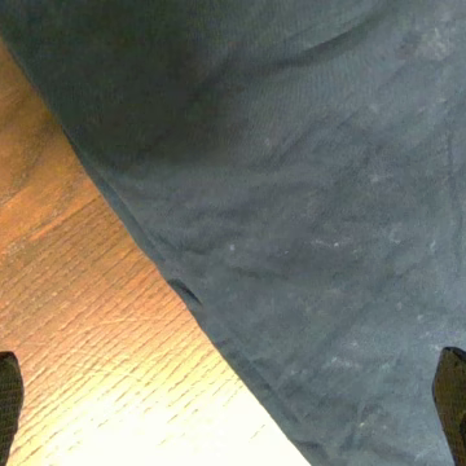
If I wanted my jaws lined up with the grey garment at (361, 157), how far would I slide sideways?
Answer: Right 6.8 centimetres
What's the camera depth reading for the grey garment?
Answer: 21.0 centimetres
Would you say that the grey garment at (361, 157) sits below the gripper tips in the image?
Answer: No
